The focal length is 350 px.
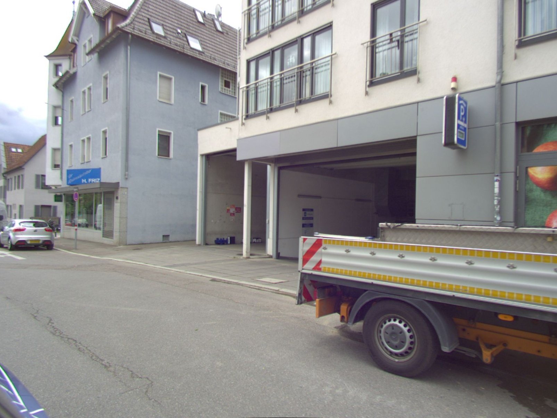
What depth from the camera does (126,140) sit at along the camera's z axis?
18113 mm

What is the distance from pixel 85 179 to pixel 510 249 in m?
22.2

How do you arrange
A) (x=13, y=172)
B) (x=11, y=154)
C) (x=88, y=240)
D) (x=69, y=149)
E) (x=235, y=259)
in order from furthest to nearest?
1. (x=11, y=154)
2. (x=13, y=172)
3. (x=69, y=149)
4. (x=88, y=240)
5. (x=235, y=259)

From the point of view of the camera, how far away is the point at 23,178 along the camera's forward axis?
37.0 m

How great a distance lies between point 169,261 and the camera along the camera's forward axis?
12.2m

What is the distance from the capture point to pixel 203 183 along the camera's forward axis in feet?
58.5

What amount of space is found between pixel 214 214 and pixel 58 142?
1580 centimetres

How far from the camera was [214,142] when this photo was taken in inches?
664

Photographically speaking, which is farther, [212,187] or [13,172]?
[13,172]

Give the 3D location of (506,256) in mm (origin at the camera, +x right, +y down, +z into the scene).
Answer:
(1813, 366, 2735)

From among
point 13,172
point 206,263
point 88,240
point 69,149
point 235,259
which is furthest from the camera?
point 13,172

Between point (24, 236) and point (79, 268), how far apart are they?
7.85 metres

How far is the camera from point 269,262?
12.4 meters

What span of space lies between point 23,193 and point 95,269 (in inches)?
1327

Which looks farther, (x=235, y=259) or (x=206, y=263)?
(x=235, y=259)

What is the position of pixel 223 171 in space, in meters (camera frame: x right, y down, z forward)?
(-2.97, -1.96, 18.68)

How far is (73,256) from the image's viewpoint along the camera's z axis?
1482 cm

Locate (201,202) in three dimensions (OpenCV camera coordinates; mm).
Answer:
(-3918, -316, 17789)

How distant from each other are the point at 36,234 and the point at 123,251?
4.05 m

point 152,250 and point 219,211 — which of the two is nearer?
point 152,250

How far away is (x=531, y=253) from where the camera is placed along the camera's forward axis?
2614 mm

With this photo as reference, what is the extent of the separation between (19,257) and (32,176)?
92.2ft

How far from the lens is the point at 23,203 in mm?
36452
